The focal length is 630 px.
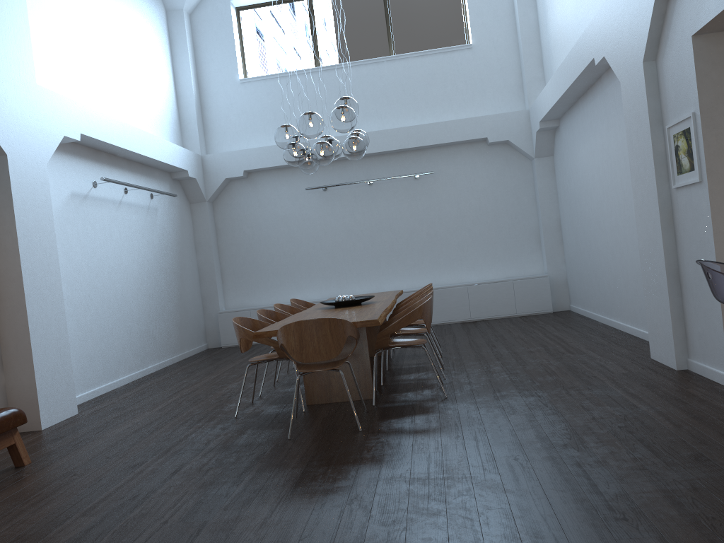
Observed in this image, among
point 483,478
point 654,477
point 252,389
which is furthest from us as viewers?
point 252,389

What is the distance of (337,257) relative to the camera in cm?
1098

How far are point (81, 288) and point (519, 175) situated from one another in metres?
7.04

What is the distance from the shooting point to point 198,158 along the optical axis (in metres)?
10.7

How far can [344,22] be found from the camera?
36.7 feet

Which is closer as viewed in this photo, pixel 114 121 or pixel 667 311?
pixel 667 311

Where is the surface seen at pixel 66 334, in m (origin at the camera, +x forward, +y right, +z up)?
(6.32, -2.97, -0.64)

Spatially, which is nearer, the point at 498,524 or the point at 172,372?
the point at 498,524

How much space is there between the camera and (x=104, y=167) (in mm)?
8078

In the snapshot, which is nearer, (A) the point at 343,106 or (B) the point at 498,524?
(B) the point at 498,524

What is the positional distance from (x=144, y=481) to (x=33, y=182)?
141 inches

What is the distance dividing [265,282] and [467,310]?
11.7 ft

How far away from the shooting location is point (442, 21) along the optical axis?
434 inches

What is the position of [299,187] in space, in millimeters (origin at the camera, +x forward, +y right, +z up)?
(11018, -1100, 1485)

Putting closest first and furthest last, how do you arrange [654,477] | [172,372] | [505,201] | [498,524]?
[498,524] → [654,477] → [172,372] → [505,201]

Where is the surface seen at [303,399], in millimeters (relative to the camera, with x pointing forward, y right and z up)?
(5767, -537, -1174)

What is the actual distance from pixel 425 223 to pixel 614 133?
4245 millimetres

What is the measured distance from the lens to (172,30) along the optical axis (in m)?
10.9

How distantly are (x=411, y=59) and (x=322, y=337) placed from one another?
7.59 metres

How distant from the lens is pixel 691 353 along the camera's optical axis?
5.07m

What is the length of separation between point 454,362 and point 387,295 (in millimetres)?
1228

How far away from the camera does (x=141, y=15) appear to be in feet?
32.1

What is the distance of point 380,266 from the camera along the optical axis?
10.9m
